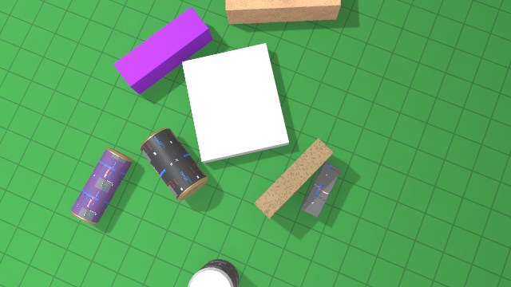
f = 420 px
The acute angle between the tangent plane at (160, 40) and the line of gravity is 90°.
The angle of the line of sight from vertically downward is 9°.
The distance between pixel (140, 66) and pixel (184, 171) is 21.2 centimeters.
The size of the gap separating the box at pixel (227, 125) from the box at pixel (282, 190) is 3.4 centimeters.
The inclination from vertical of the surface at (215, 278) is 90°.
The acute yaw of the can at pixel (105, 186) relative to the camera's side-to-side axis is 62°.
